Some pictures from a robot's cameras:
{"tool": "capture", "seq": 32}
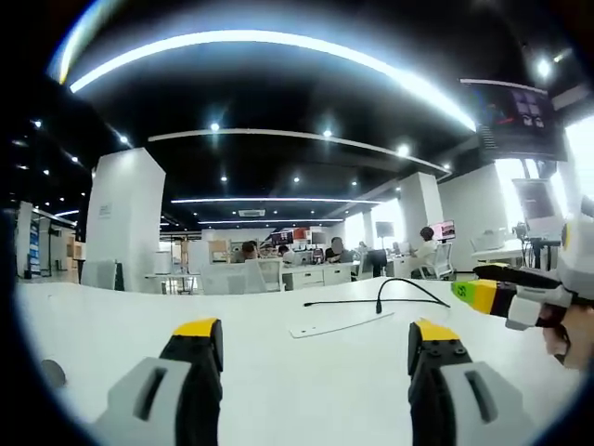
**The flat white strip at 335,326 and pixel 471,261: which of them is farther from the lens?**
Pixel 471,261

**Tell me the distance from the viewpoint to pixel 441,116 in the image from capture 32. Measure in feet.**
7.5 feet

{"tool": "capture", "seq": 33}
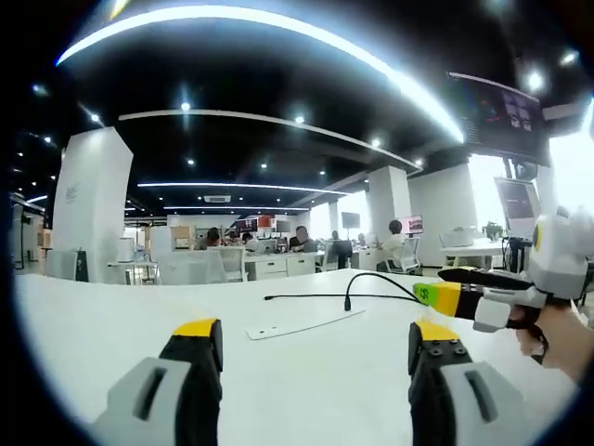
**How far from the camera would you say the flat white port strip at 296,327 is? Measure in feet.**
1.3 feet

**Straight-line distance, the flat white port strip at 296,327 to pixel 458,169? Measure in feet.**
18.0 feet

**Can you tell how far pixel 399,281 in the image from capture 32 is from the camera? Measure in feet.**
3.1 feet

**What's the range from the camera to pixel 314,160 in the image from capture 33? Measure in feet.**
14.0 feet

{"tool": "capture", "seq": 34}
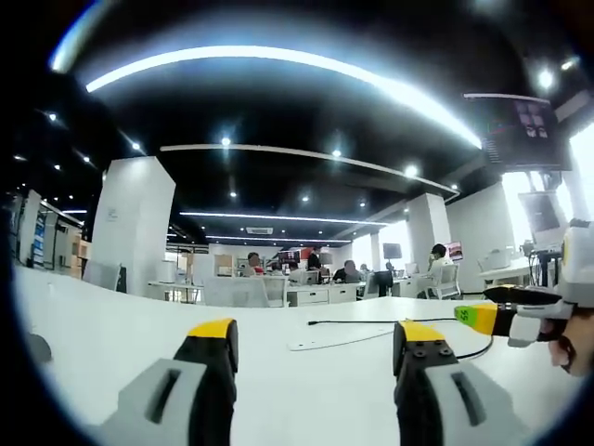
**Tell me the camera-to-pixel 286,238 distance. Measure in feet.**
19.2 feet

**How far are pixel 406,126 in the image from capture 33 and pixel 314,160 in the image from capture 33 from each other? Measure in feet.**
7.1 feet

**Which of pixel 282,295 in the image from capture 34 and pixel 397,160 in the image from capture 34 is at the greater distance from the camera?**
Pixel 397,160 in the image from capture 34

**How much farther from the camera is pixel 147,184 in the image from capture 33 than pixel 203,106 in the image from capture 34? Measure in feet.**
5.6 feet

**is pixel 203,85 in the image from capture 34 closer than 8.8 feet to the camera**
Yes

